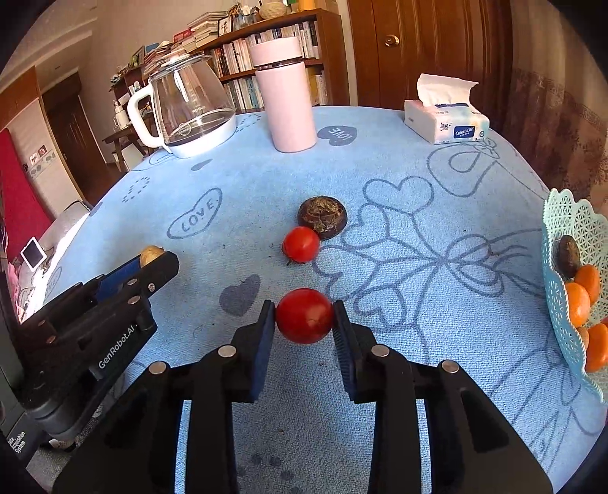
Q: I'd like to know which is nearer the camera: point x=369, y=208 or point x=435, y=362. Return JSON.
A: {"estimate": "point x=435, y=362"}
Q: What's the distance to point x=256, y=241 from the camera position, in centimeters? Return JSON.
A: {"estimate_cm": 20.4}
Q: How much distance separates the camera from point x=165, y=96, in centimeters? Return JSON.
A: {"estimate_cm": 29.4}
